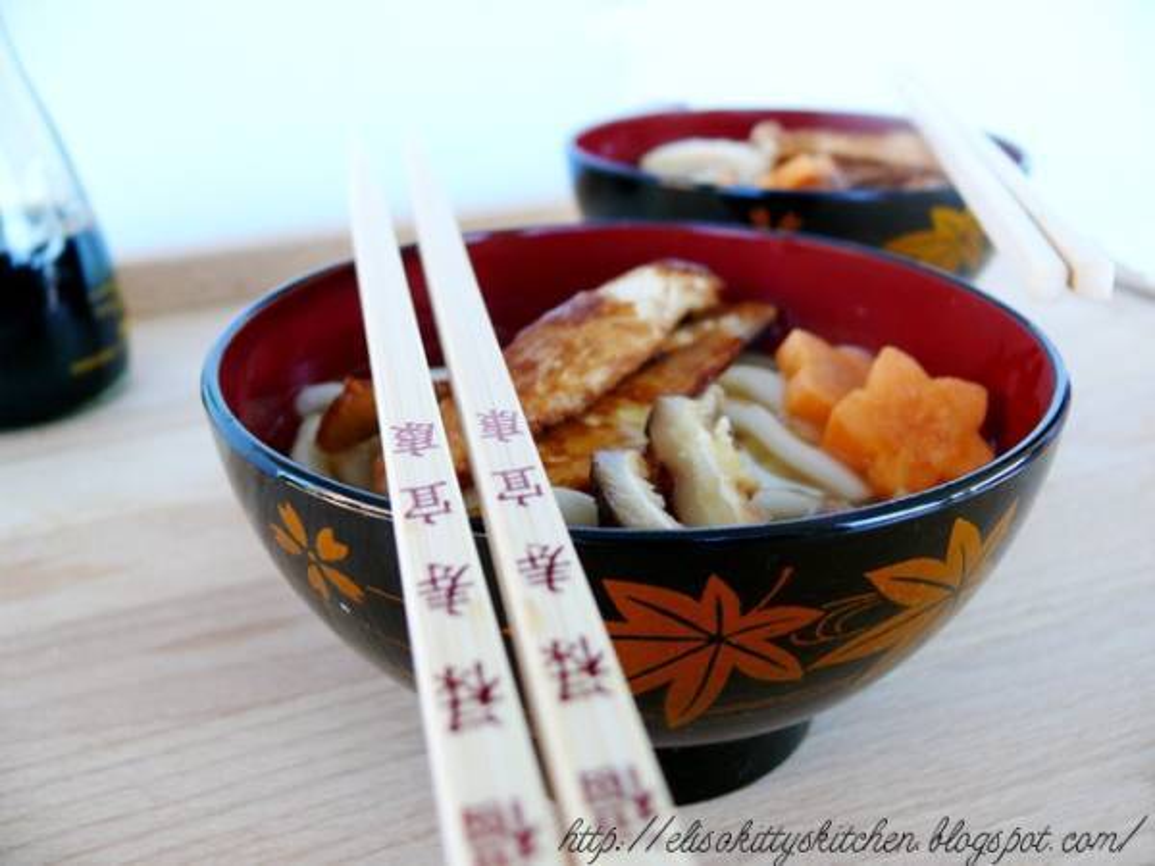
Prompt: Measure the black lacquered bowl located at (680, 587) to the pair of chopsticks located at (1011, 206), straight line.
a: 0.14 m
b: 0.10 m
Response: a

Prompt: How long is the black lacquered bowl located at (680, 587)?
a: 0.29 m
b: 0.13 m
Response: b

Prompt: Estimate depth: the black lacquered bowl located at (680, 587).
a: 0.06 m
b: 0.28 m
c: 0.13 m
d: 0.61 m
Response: b

